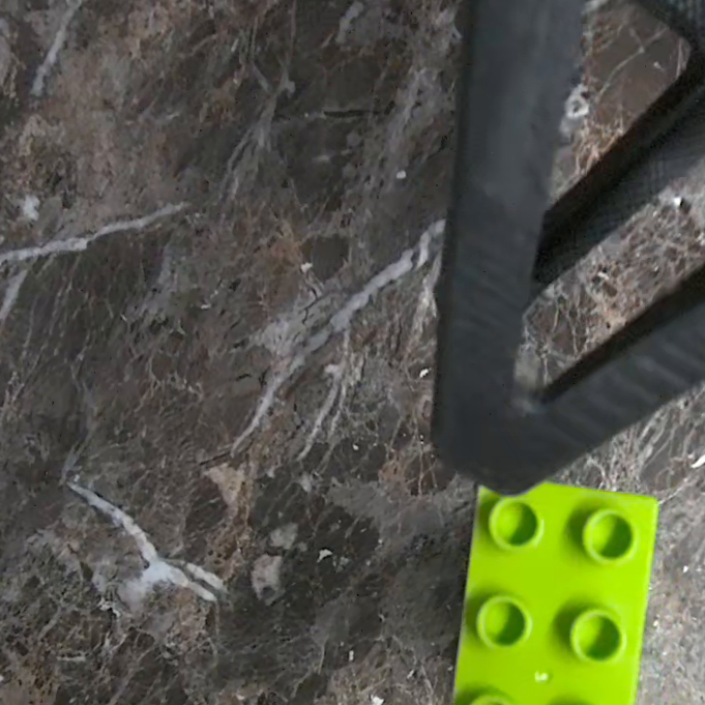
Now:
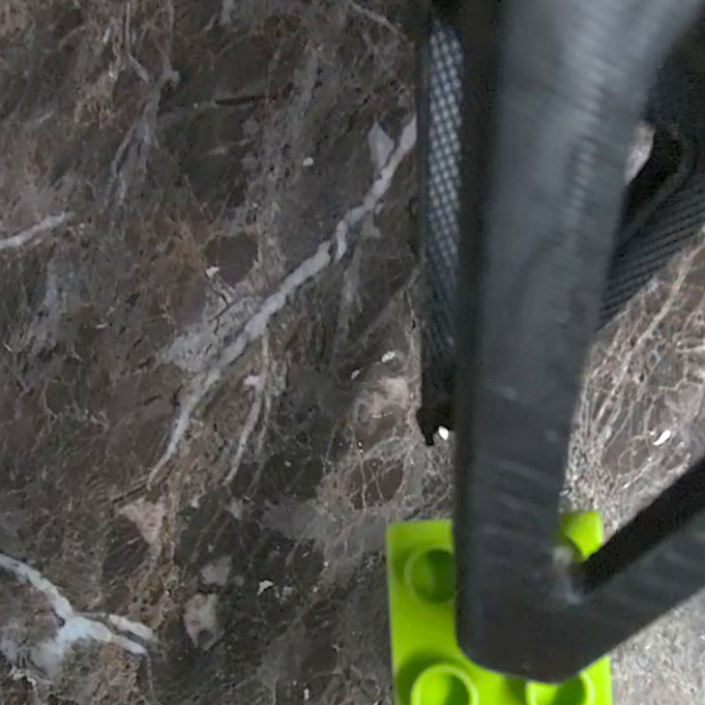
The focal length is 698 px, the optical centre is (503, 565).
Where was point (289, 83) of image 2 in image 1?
[391, 101]
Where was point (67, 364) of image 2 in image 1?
[173, 338]
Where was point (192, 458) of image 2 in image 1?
[272, 432]
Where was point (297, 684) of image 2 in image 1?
[344, 645]
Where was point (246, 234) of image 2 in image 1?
[340, 236]
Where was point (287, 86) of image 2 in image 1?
[389, 104]
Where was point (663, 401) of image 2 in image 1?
[703, 427]
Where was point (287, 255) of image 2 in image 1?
[373, 258]
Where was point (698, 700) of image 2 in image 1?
out of view
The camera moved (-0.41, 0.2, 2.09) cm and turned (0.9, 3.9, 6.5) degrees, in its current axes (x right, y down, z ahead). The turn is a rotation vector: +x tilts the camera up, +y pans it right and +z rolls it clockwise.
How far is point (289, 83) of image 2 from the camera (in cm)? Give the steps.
Match in image 1: (391, 101)
Lens distortion: small, but non-square pixels can throw off triangulation
Depth ≈ 23.2 cm
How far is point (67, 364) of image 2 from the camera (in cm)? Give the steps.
Match in image 1: (173, 338)
Lens distortion: small, but non-square pixels can throw off triangulation
Depth ≈ 23.1 cm
